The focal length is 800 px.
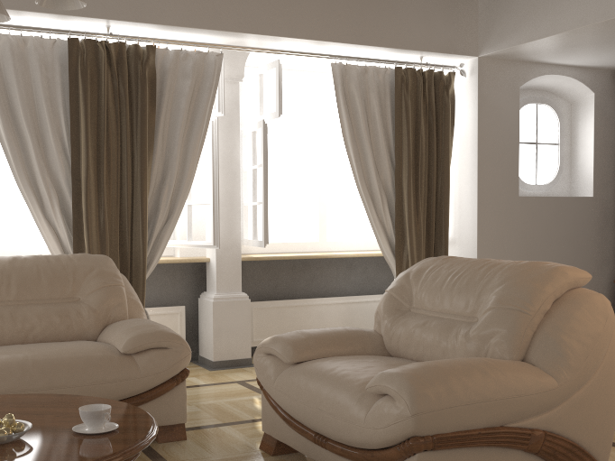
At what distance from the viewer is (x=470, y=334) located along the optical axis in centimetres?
316

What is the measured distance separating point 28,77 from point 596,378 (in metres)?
3.65

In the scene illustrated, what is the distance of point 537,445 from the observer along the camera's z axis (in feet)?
9.33

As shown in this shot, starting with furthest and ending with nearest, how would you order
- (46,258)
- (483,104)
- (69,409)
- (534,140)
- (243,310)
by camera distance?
(534,140)
(483,104)
(243,310)
(46,258)
(69,409)

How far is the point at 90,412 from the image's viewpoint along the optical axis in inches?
99.6

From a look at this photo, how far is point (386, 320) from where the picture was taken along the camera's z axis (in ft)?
12.1

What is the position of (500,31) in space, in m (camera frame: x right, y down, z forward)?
(1.41, -1.45, 5.97)

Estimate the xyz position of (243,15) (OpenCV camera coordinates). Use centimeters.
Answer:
(-42, -140, 529)

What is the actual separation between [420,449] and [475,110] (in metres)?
4.05

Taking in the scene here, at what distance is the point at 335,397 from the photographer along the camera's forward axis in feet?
10.00

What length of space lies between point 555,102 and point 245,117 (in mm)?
2638

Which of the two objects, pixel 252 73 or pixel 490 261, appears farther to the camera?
pixel 252 73

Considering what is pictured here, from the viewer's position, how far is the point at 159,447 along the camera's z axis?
3.75 m

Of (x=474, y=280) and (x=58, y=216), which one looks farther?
(x=58, y=216)

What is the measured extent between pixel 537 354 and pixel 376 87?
3342 millimetres

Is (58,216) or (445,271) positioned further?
(58,216)

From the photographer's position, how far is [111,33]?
4.98 meters

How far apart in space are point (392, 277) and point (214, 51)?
2498 mm

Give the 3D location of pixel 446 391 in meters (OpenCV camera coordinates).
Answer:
(0.47, 0.54, 2.69)

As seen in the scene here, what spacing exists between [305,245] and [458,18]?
2.13m

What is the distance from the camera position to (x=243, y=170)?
6.33 m

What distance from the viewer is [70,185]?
16.2 ft

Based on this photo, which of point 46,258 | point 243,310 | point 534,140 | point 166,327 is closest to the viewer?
point 166,327
